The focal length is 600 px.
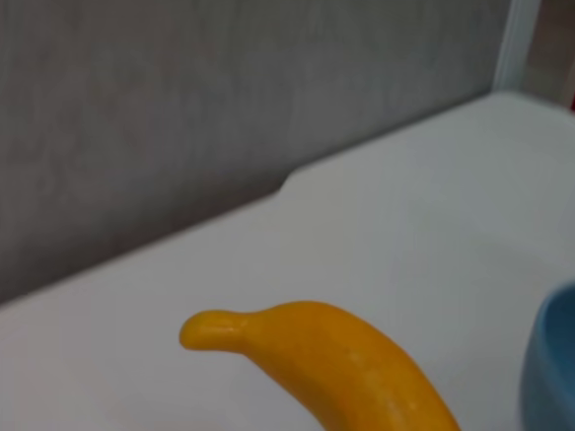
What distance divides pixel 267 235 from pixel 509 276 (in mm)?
197

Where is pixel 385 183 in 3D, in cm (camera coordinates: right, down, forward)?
(9.5, -3.1, 58.5)

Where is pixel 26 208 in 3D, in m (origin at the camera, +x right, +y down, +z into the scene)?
(-0.198, -0.005, 0.454)

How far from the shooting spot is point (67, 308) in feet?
1.44

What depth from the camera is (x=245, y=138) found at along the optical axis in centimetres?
55.6

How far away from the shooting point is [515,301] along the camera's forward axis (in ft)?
1.50

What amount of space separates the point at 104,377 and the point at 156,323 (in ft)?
0.18

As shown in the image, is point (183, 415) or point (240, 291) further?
point (240, 291)

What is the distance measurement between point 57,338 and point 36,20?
0.702ft

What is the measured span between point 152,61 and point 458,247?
0.29 meters

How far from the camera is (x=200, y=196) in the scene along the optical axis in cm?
55.5

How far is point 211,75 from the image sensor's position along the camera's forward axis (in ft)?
1.65

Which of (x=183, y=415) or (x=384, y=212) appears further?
(x=384, y=212)

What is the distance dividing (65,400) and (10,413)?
1.27 inches

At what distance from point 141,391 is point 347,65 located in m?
0.37

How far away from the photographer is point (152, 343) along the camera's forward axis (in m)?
0.41

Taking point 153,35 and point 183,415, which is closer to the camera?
point 183,415

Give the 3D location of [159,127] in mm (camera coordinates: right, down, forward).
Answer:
(-105, -72, 492)

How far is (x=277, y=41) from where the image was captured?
0.53 m

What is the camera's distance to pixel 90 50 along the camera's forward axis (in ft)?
1.40

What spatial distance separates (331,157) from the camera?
633 mm
